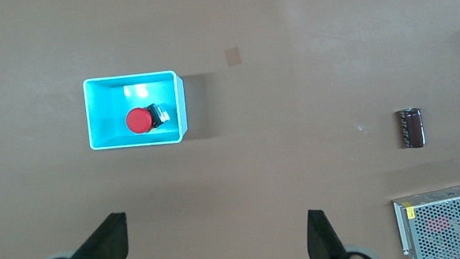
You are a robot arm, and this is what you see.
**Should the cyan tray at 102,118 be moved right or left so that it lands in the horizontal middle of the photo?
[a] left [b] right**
b

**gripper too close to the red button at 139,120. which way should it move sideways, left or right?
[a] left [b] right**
b

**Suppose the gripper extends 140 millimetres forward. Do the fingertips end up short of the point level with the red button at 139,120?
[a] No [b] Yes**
b

